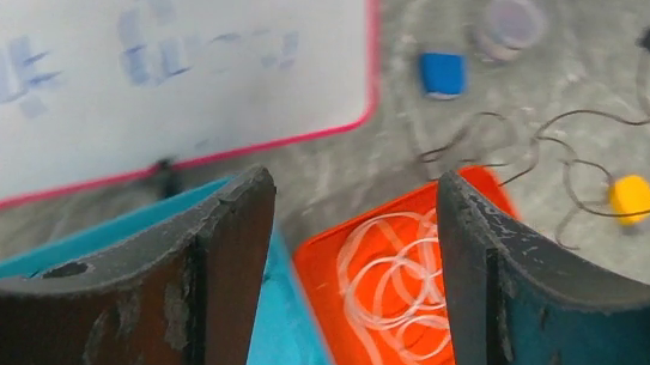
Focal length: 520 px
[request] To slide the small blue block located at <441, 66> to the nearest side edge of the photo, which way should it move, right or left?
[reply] right
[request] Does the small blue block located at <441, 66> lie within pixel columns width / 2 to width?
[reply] yes
